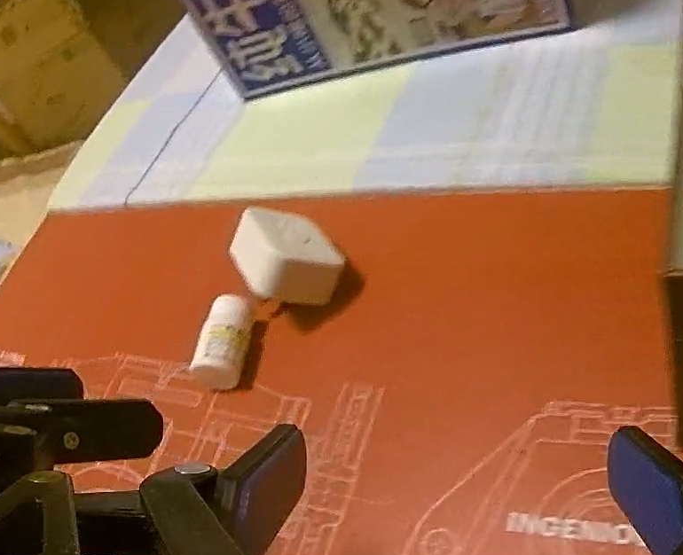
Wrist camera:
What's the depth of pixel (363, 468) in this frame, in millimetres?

approximately 293 millimetres

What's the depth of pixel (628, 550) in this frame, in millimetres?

approximately 219 millimetres

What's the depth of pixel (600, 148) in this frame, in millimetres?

approximately 352 millimetres

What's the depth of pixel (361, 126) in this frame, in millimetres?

approximately 458 millimetres

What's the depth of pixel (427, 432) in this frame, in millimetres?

approximately 292 millimetres

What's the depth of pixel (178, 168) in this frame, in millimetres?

approximately 531 millimetres

